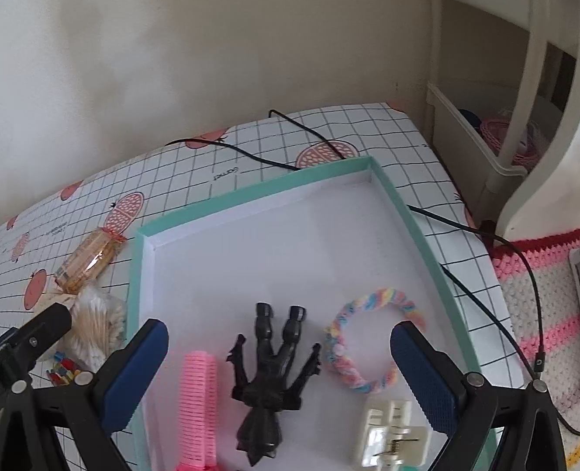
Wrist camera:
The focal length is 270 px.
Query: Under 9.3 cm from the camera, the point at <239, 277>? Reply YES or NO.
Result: NO
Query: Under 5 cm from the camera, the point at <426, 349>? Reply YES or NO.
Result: NO
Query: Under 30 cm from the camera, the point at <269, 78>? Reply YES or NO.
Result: NO
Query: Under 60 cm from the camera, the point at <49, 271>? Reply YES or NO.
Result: YES
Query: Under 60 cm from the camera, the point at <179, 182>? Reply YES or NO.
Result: YES
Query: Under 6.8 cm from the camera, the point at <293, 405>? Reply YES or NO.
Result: NO
